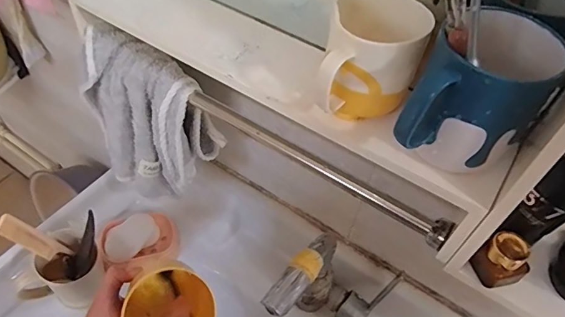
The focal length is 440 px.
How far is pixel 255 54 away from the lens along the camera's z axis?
0.456 m

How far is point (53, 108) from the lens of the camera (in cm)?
131.0

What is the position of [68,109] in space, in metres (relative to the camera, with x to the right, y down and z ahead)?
(-0.637, -0.145, 1.285)

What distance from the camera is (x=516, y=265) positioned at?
37.9cm

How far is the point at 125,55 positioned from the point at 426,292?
20.18 inches

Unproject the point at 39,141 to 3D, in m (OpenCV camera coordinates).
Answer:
(-0.820, -0.056, 1.452)

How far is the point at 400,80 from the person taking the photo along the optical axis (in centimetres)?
35.7

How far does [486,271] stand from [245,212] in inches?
16.23

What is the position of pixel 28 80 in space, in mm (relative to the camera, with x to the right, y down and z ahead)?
(-749, -229, 1277)

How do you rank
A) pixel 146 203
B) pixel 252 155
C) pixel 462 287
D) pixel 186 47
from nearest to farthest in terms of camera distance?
pixel 186 47, pixel 462 287, pixel 252 155, pixel 146 203

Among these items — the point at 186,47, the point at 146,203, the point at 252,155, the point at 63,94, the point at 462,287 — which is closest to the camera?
the point at 186,47

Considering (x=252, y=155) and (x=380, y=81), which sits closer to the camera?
(x=380, y=81)

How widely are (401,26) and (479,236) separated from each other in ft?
0.634

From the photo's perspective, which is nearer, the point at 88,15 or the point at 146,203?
the point at 88,15

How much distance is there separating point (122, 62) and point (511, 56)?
16.29 inches

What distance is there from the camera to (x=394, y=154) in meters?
0.380

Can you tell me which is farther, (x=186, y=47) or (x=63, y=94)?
(x=63, y=94)

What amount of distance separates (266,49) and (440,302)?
0.425 metres

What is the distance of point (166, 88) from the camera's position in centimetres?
51.2

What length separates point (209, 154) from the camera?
63.0 cm

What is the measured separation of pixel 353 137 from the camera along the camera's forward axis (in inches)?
15.47

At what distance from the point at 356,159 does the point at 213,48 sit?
0.217 meters

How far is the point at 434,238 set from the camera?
0.411 metres
